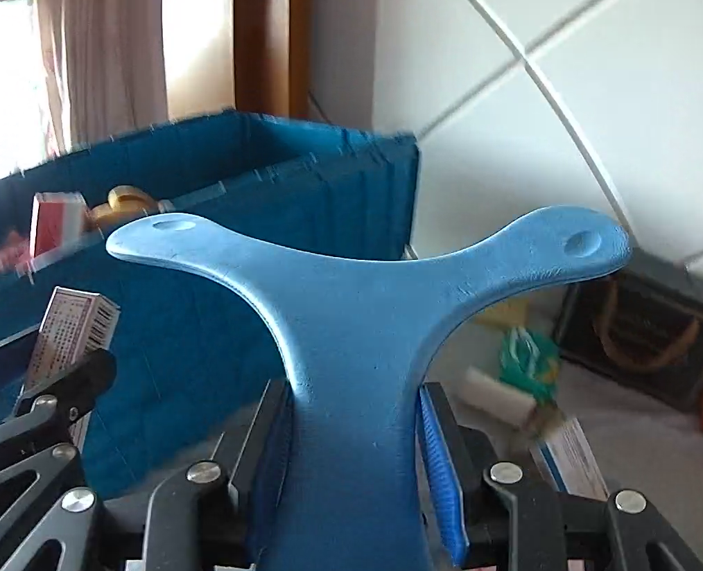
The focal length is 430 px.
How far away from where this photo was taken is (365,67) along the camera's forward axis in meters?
0.773

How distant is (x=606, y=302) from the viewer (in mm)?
539

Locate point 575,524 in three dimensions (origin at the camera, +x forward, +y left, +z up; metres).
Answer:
(0.062, -0.042, -0.045)

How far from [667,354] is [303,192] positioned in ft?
1.803

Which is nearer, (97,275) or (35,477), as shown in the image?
(35,477)

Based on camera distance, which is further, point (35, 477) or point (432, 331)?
point (432, 331)

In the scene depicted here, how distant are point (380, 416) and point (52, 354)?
0.441 feet

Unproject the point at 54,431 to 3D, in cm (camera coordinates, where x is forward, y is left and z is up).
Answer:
(9.9, 8.8, -4.4)

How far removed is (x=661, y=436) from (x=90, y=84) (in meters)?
1.842

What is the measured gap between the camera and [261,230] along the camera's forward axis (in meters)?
0.374

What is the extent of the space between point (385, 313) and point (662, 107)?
633 mm

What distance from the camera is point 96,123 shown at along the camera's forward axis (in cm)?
132.0

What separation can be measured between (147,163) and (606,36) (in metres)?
0.768

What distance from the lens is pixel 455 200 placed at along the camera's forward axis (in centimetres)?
78.1

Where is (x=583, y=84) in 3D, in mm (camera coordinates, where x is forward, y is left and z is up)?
(543, -364, 314)

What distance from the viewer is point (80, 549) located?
50 mm

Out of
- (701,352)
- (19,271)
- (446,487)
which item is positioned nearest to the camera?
(446,487)

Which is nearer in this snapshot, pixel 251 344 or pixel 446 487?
pixel 446 487

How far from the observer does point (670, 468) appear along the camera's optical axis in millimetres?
420

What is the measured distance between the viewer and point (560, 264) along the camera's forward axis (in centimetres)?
14.8

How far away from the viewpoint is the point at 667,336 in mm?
486

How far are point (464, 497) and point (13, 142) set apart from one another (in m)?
1.972

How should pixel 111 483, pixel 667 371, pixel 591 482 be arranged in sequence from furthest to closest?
pixel 667 371
pixel 591 482
pixel 111 483
